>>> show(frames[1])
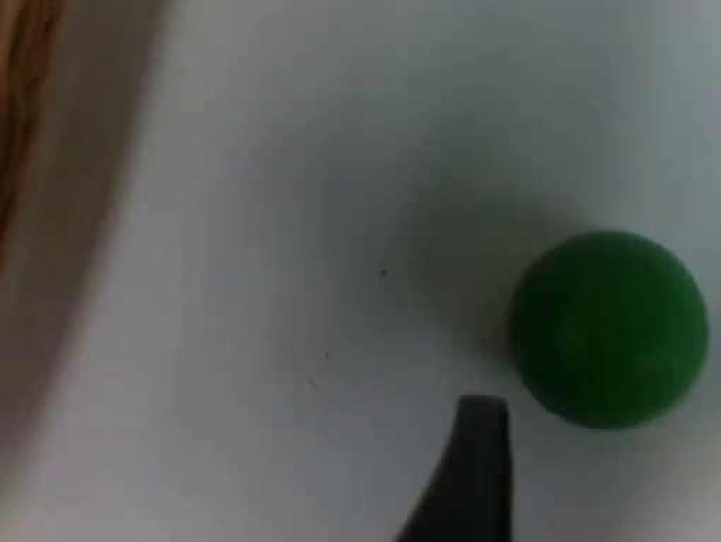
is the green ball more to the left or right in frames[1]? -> right
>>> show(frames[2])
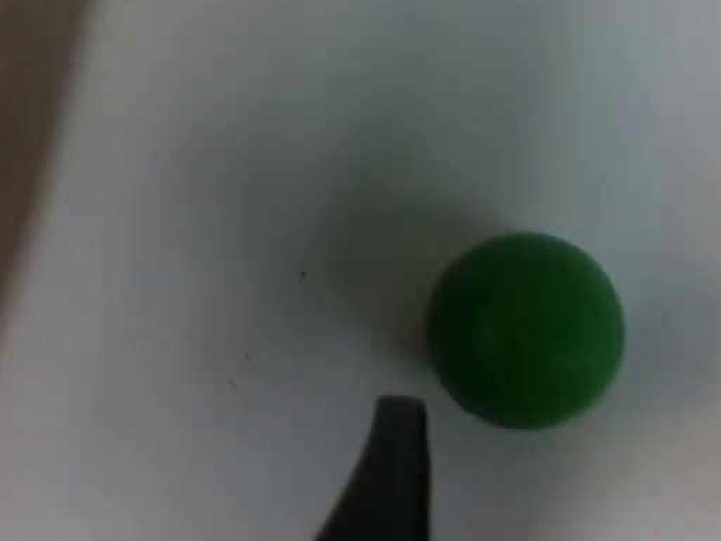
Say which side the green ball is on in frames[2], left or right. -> right
